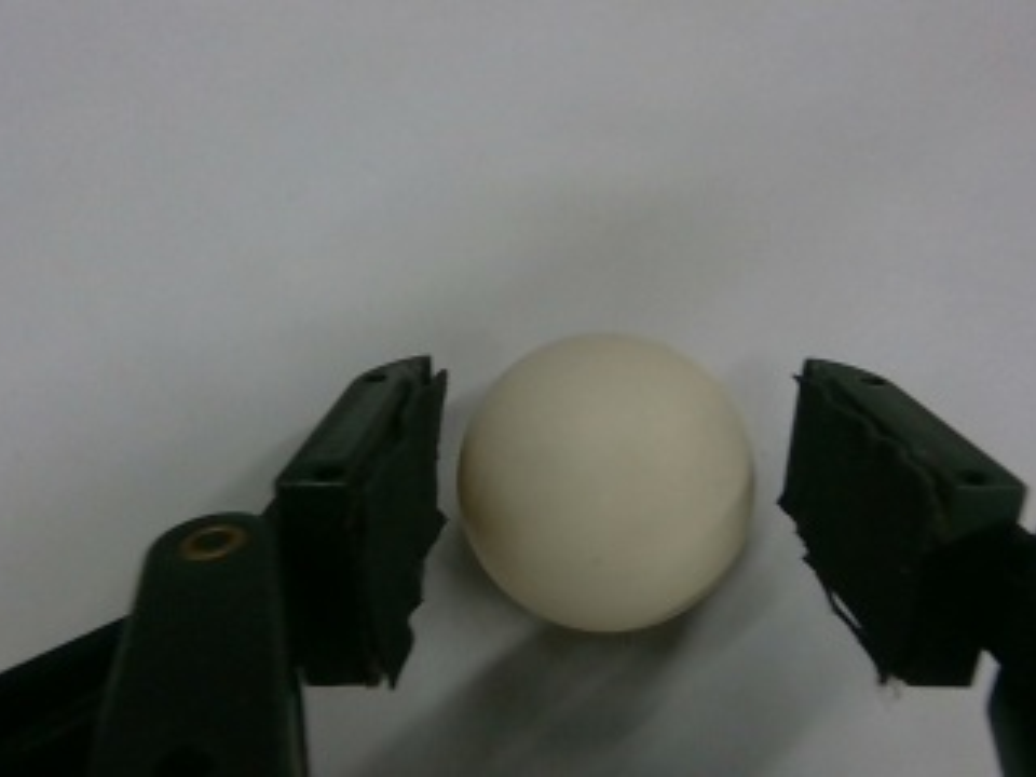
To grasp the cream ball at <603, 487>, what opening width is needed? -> 3.3 cm
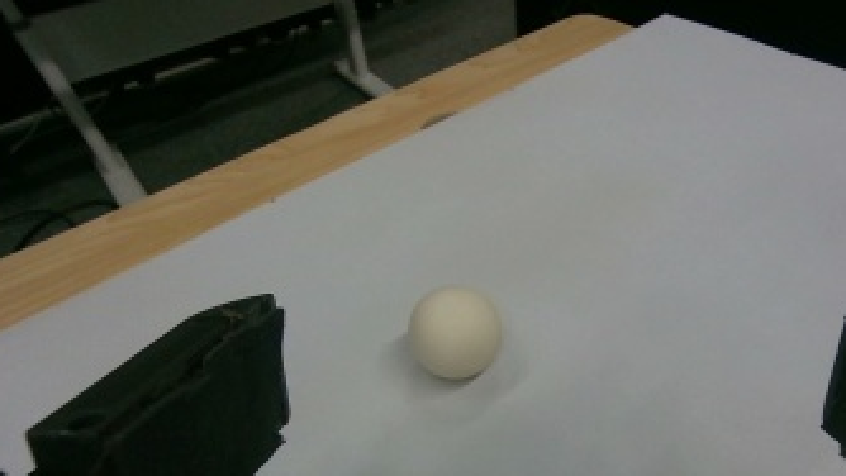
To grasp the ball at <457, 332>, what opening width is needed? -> 3.9 cm
